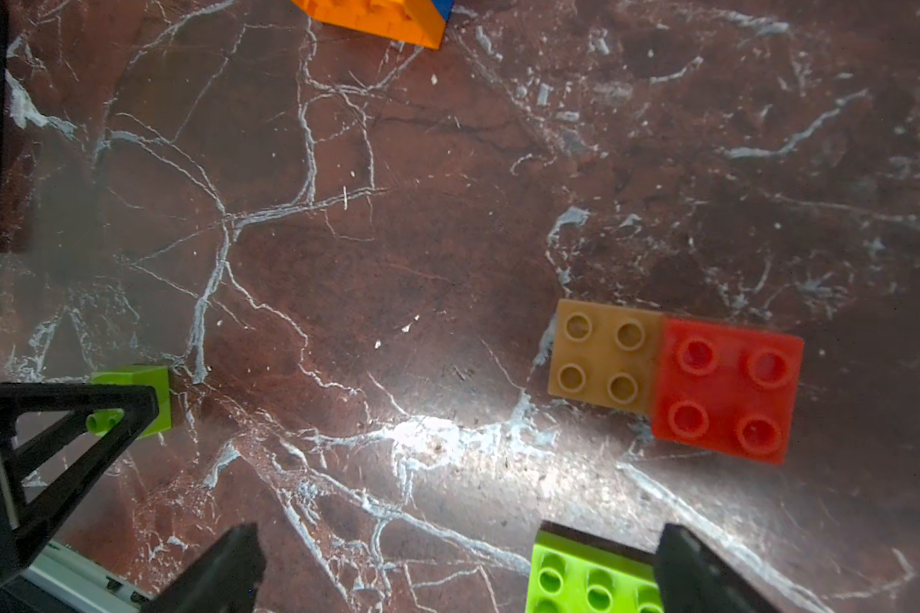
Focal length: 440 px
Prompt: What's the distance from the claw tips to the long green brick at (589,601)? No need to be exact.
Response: The straight-line distance between the gripper tips and the long green brick at (589,601) is 8 cm.

